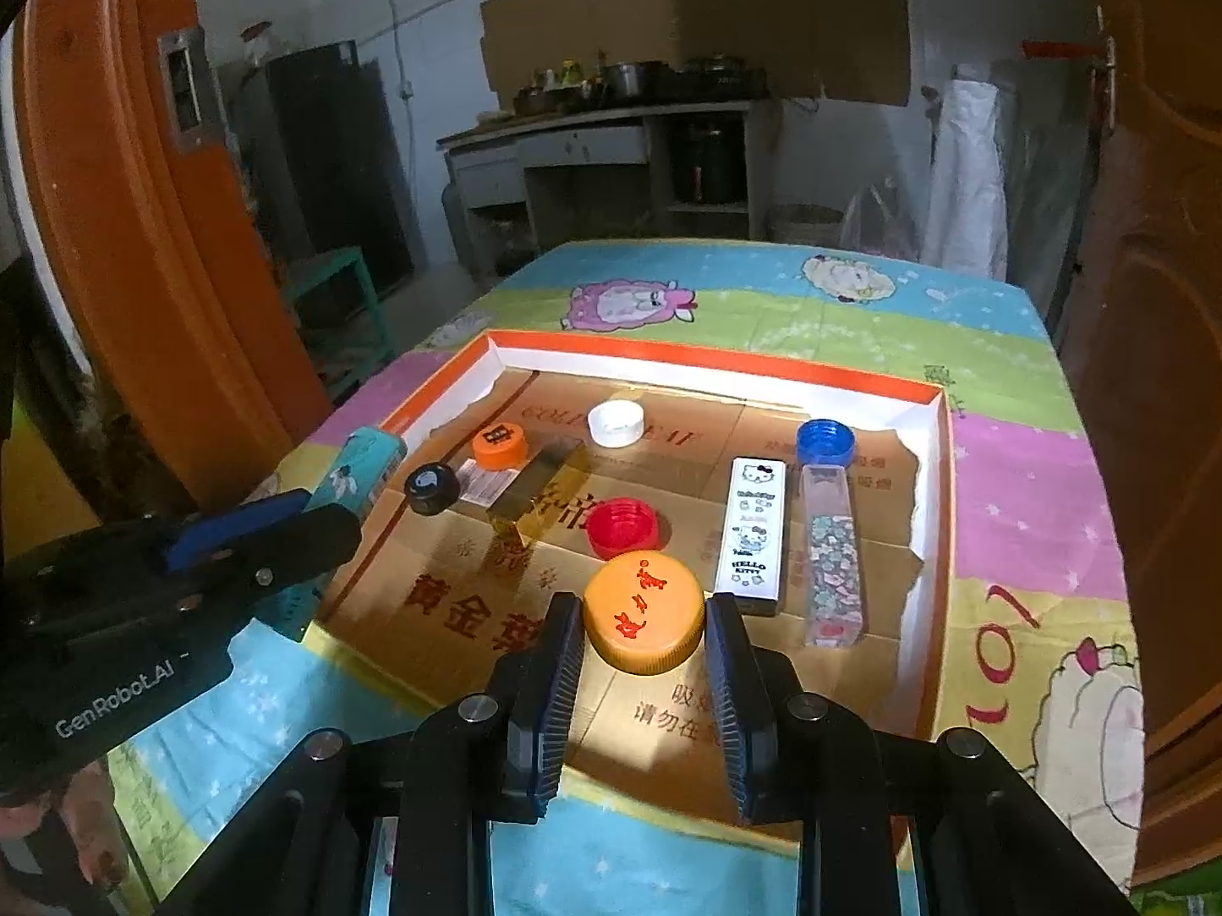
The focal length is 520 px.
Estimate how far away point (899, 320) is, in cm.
36.9
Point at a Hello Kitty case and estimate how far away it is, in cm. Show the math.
Location: (753, 533)
Edge pixels: (722, 531), (785, 539)
Size in pixels = sqrt((785 - 722)**2 + (539 - 531)**2) = 64 px
True size ~ 2.6 cm
Distance from the camera = focal length * true size / size in pixels = 520 * 2.6 / 64 = 21.1 cm
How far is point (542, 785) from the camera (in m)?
0.070
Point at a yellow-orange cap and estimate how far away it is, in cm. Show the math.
Location: (645, 609)
Edge pixels: (638, 549), (650, 675)
Size in pixels = sqrt((650 - 638)**2 + (675 - 549)**2) = 127 px
True size ~ 3.1 cm
Distance from the camera = focal length * true size / size in pixels = 520 * 3.1 / 127 = 12.7 cm
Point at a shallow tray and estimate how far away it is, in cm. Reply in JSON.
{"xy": [717, 368], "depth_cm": 29.7}
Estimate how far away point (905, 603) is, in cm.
19.1
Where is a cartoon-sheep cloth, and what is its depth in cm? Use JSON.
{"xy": [827, 300], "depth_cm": 39.7}
